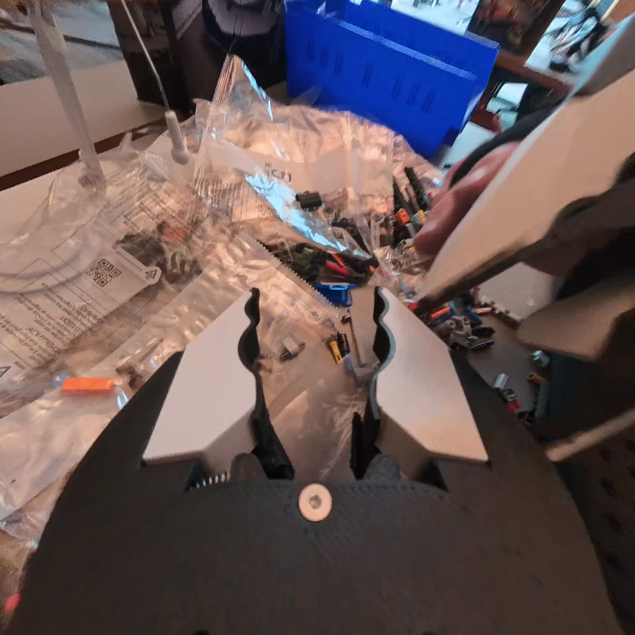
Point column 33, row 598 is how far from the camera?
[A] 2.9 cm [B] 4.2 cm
B

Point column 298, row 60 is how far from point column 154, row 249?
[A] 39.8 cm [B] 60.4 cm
A

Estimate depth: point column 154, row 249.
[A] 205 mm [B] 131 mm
A

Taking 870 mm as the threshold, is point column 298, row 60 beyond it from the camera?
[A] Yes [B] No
B

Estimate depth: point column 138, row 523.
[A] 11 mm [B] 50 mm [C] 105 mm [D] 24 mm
B

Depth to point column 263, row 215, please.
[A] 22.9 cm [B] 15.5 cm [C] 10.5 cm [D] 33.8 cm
A

